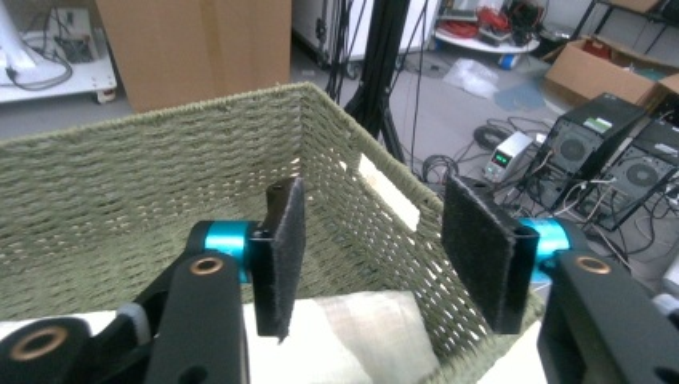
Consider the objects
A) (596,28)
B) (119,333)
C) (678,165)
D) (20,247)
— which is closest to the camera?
(119,333)

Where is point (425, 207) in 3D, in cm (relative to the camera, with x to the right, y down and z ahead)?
(5.7, 0.9, 22.8)

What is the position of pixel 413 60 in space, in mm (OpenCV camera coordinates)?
(507, -891, 2324)

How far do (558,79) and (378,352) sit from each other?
246.0 cm

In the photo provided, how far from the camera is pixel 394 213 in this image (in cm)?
26.8

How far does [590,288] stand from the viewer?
0.199ft

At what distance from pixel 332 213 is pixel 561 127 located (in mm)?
1236

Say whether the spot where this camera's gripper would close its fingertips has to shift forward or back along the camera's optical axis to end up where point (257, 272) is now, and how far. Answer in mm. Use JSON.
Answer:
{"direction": "back", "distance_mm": 37}

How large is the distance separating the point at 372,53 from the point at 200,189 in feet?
3.154

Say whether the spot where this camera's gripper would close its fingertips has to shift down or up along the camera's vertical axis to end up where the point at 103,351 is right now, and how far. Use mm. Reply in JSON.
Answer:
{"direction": "down", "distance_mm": 17}

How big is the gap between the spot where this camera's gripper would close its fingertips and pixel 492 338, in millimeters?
101

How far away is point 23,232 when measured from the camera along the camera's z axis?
26.2 cm

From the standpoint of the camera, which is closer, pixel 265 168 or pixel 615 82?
pixel 265 168

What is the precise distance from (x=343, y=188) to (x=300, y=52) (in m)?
2.043

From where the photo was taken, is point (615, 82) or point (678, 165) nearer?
point (678, 165)

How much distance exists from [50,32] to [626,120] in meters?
2.442

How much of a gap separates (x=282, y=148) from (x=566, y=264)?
0.307 m

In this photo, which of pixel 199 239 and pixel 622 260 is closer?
pixel 199 239

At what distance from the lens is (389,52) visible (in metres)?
1.131

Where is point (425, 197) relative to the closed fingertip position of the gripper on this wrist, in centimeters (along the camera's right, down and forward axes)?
(4.7, -0.5, 11.3)

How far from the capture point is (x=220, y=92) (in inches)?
66.41

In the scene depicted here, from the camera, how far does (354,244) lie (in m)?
0.324

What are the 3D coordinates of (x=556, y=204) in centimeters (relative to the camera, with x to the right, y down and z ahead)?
(85.6, 4.4, 135.4)

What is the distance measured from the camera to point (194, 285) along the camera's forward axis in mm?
63

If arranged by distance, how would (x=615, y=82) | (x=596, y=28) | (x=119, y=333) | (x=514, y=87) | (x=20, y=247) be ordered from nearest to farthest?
(x=119, y=333)
(x=20, y=247)
(x=615, y=82)
(x=514, y=87)
(x=596, y=28)

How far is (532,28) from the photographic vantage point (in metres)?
2.572

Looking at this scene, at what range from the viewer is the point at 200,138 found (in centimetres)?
29.4
